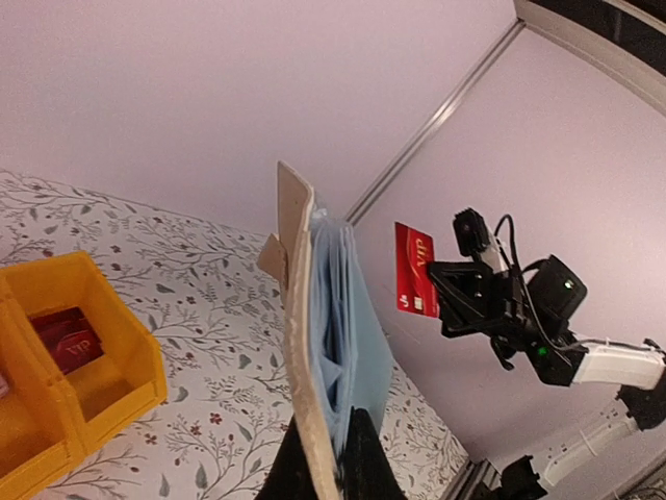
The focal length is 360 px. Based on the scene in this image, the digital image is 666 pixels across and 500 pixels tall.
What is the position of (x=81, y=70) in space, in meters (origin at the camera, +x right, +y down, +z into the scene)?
(-0.360, -0.253, 0.384)

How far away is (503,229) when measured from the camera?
30.71 inches

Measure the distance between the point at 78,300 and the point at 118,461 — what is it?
18.3 cm

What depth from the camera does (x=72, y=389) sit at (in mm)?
210

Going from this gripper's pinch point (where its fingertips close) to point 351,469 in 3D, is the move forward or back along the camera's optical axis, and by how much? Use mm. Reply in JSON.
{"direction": "back", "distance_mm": 29}

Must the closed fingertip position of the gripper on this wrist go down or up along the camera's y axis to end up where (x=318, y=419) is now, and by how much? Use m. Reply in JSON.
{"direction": "up", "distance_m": 0.017}

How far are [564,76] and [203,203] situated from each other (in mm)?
958

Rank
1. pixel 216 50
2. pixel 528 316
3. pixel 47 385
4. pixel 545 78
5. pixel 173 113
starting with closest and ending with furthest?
pixel 47 385 → pixel 528 316 → pixel 216 50 → pixel 173 113 → pixel 545 78

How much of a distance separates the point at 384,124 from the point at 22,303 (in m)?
0.824

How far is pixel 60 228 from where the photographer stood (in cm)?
41.2

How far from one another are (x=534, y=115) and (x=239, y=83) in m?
0.719

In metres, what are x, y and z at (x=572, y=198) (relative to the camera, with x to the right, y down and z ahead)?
(0.571, -0.109, 0.693)

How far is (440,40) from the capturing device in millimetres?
738

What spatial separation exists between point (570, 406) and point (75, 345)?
910 mm

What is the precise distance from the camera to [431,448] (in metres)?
0.610

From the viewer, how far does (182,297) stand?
50.5 cm

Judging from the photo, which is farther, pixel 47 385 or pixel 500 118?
pixel 500 118

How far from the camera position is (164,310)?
1.503 feet

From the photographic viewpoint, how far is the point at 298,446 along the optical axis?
7.1 centimetres

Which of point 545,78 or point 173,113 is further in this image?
point 545,78

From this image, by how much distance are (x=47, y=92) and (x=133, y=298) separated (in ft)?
1.096

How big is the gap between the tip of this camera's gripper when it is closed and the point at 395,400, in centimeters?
65.7

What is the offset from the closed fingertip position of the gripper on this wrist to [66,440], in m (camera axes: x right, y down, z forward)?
(-0.208, 0.102, 0.102)

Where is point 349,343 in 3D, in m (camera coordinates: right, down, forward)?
(0.005, 0.025, 0.086)

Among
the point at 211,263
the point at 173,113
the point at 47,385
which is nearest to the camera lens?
the point at 47,385

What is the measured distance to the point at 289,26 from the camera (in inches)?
21.05

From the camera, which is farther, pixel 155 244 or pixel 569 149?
pixel 569 149
